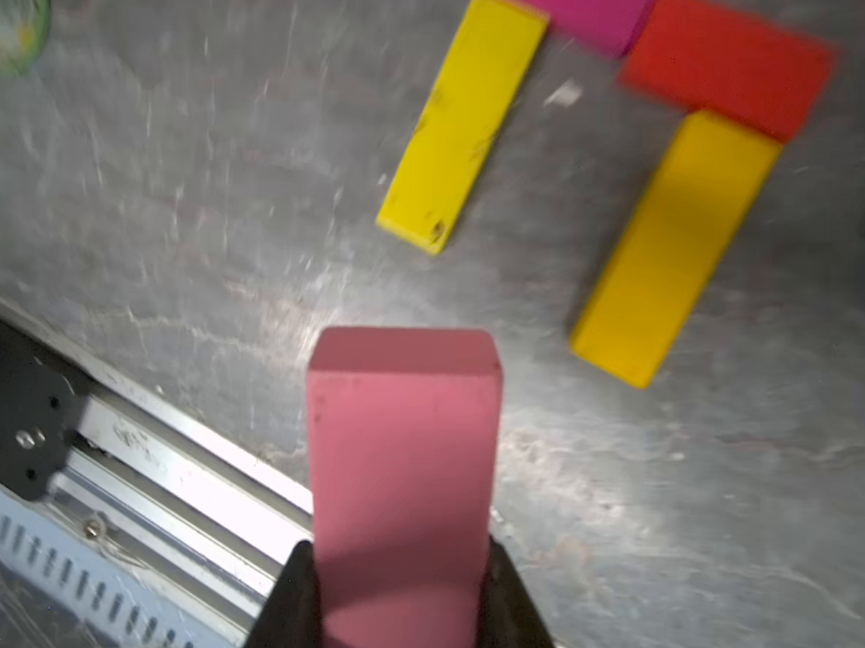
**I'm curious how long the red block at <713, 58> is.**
0.061 m

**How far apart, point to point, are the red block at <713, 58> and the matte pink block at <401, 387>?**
0.168 m

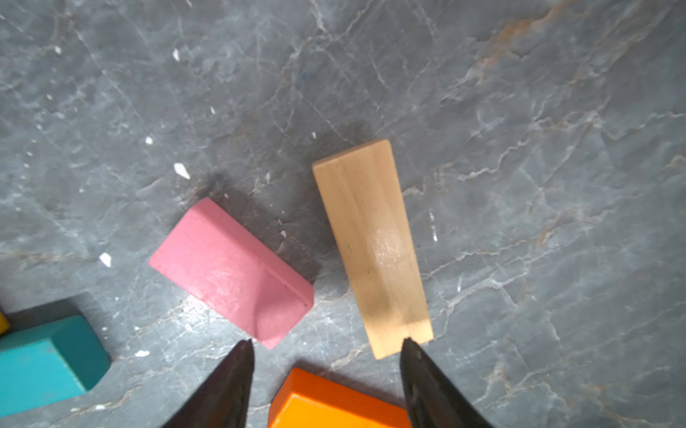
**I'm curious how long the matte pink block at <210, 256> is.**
0.060 m

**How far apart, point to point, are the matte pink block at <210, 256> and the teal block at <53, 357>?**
0.077 m

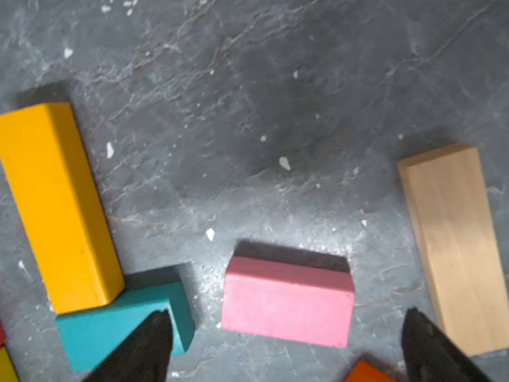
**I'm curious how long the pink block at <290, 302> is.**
0.060 m

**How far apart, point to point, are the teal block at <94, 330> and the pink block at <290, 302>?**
0.096 m

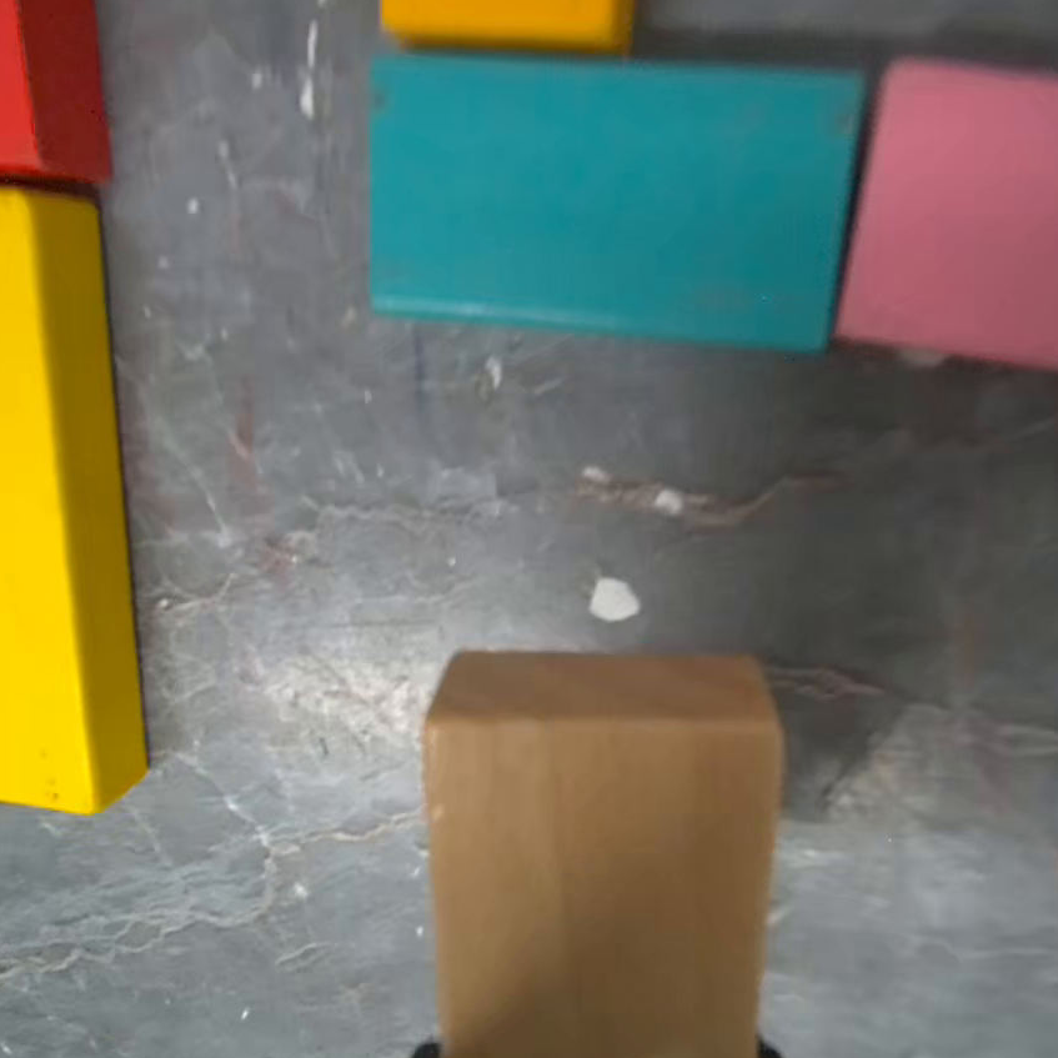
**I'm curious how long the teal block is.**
0.060 m

